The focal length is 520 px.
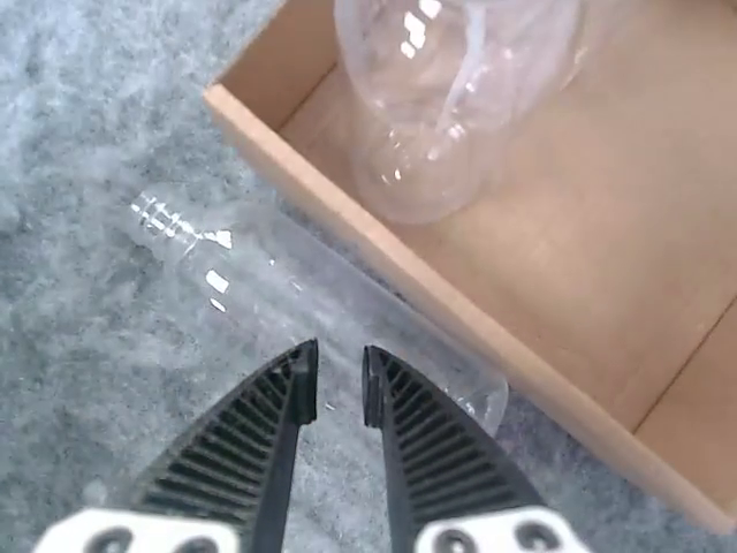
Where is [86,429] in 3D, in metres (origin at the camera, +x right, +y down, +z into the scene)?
(-0.100, 0.055, 0.189)

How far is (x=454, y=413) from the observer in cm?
10.9

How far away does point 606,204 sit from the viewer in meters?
0.20

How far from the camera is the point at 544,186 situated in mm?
198

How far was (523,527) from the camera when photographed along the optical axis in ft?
0.26

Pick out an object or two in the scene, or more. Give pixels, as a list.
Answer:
- clear bottle [265, 277]

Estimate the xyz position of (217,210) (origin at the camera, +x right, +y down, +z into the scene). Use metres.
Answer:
(-0.055, -0.025, 0.197)

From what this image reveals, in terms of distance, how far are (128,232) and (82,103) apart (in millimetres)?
54

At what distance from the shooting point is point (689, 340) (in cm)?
19.4

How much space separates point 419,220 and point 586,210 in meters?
0.06

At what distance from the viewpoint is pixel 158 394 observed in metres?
0.19

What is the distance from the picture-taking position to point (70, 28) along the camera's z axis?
0.670ft

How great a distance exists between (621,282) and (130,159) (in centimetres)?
19.0

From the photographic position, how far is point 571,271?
0.641 ft

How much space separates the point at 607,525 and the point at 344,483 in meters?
0.10
